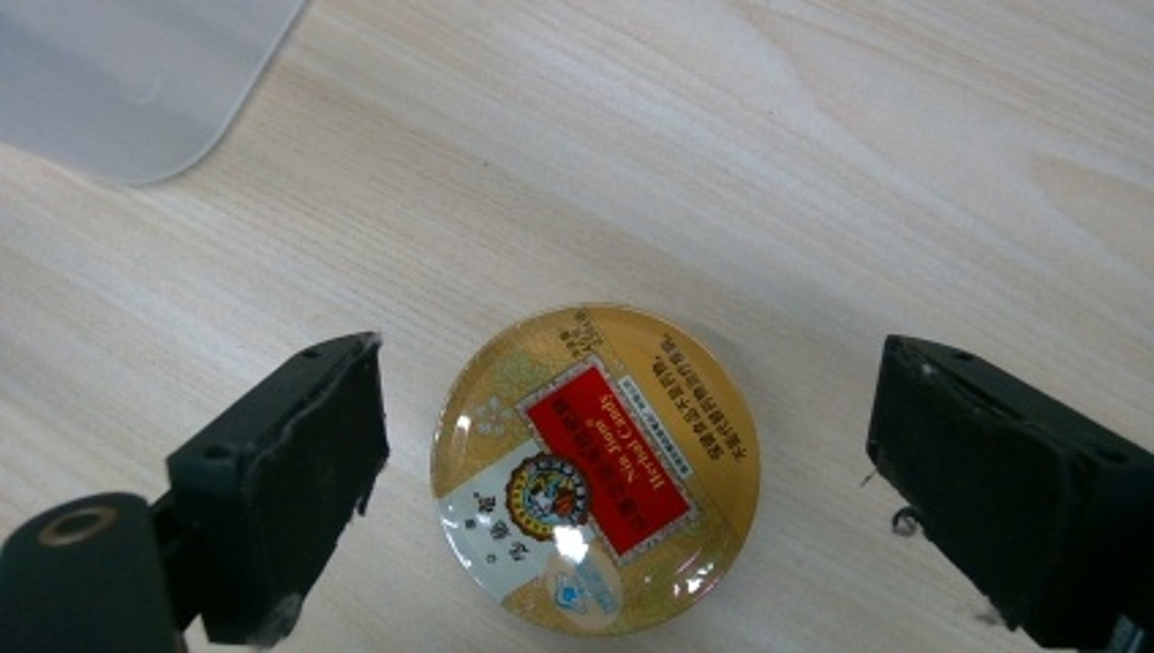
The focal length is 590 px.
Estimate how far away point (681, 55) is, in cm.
15.7
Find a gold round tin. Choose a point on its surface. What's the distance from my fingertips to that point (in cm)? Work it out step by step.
Where the fingertips would meet: at (622, 371), depth ≈ 11.2 cm
Gold round tin: at (594, 463), depth ≈ 12.8 cm
Forward = object depth - fingertip depth = 12.8 - 11.2 = 1.6 cm
Right of the fingertips ≈ -0.5 cm
Down from the fingertips ≈ 2.1 cm
Straight-line distance = √(forward² + right² + down²) = √(1.6² + (-0.5)² + 2.1²) = 2.7 cm
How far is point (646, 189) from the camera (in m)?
0.15
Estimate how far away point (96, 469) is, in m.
0.15
